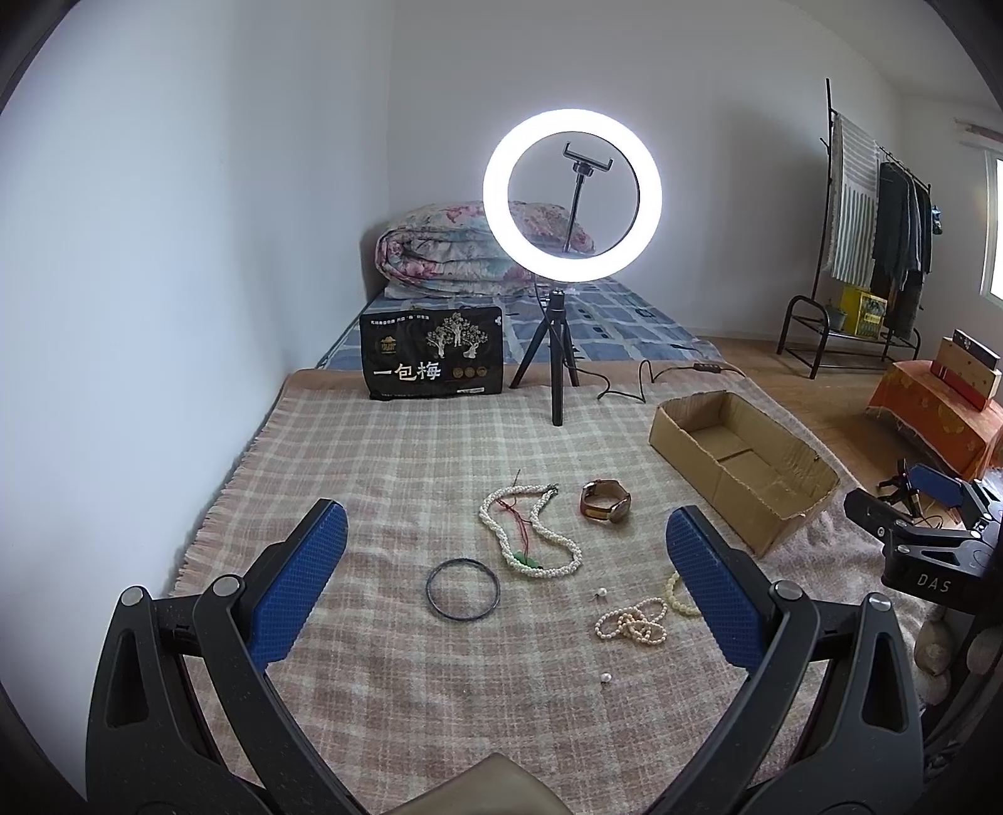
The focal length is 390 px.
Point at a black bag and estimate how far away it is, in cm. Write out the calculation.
Pixel: (419, 352)
Opposite edges: (361, 356), (503, 348)
Span in pixels = √((503 − 361)² + (356 − 348)²) = 142 px
True span ≈ 23.6 cm
Depth = focal length × true span ÷ span in pixels = 390 × 23.6 ÷ 142 = 64.8 cm
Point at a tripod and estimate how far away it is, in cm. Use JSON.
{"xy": [555, 315], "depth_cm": 58.7}
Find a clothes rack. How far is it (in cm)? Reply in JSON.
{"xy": [816, 326], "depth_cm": 153.0}
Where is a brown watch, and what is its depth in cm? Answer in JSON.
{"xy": [603, 488], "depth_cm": 44.7}
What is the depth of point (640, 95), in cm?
132.7
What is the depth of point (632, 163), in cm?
45.2
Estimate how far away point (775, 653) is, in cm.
4.5
